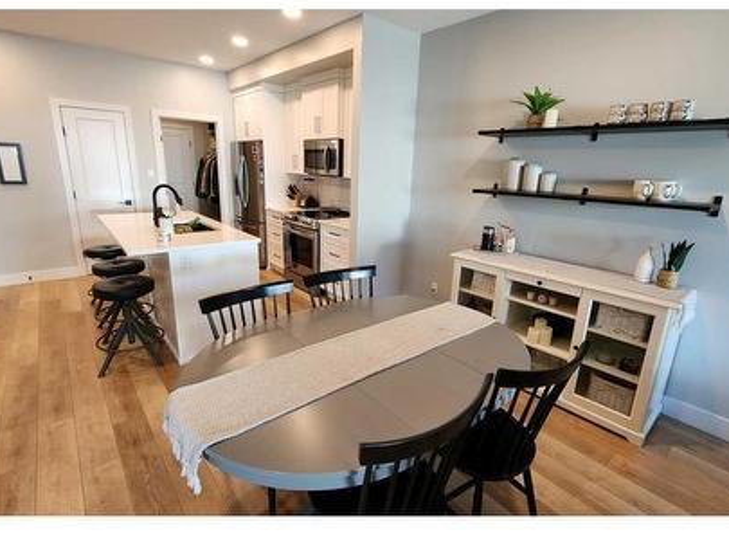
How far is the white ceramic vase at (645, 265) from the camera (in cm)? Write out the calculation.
Edges: (648, 248), (640, 282)
True size ≈ 20.5 cm
Size in pixels = sqrt((648 - 640)^2 + (282 - 248)^2) = 35 px
Focal length ≈ 370 px
Depth = focal length * true size / size in pixels = 370 * 20.5 / 35 = 216.7 cm
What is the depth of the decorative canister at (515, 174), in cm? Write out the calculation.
Edges: (516, 157), (509, 190)
True size ≈ 24.3 cm
Size in pixels = sqrt((516 - 509)^2 + (190 - 157)^2) = 34 px
Depth = focal length * true size / size in pixels = 370 * 24.3 / 34 = 264.4 cm
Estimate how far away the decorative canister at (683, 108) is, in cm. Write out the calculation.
Edges: (668, 110), (694, 110)
True size ≈ 13.8 cm
Size in pixels = 694 - 668 = 26 px
Depth = focal length * true size / size in pixels = 370 * 13.8 / 26 = 196.4 cm
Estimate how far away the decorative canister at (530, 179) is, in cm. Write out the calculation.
Edges: (534, 163), (529, 192)
True size ≈ 20.9 cm
Size in pixels = sqrt((534 - 529)^2 + (192 - 163)^2) = 29 px
Depth = focal length * true size / size in pixels = 370 * 20.9 / 29 = 266.7 cm
